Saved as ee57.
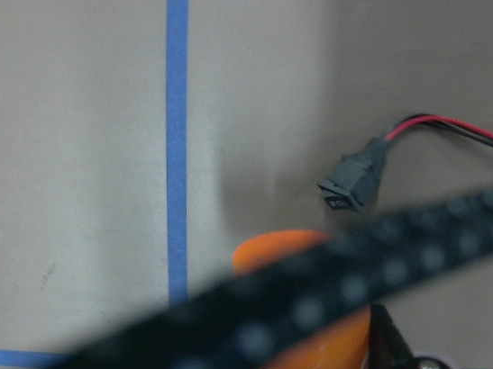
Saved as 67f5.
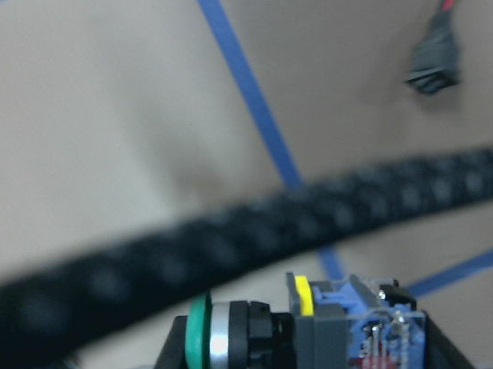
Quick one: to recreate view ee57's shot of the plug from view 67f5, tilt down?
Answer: No.
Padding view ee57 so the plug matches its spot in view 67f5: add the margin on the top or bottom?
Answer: Bottom.
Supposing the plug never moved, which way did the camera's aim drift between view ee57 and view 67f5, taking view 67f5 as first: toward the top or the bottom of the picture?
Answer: The top.
